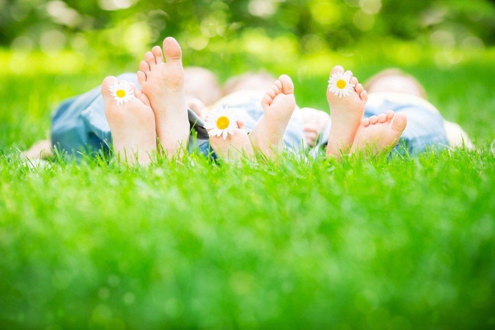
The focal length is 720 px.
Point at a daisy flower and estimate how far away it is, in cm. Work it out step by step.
Location: (220, 122)
Endpoints: (204, 123), (236, 122)
Apparent size = √((236 - 204)² + (123 - 122)²) = 32 px
True size ≈ 4.8 cm
Depth = focal length · true size / apparent size = 720 · 4.8 / 32 = 108.0 cm
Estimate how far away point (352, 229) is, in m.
0.870
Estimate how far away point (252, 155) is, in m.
1.094
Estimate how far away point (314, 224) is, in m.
0.886
